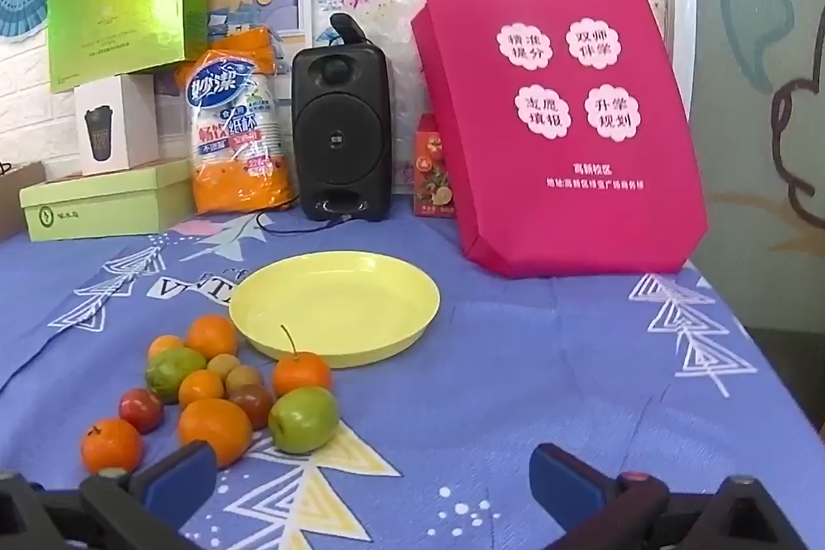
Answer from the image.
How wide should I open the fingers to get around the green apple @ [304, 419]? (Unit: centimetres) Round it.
4 cm

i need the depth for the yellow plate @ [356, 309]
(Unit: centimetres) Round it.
46 cm

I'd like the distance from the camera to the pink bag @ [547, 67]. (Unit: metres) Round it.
0.52 m

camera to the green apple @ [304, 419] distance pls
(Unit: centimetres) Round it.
29 cm

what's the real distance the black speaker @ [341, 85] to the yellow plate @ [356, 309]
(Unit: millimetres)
317 mm

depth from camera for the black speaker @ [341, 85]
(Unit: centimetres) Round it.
58 cm

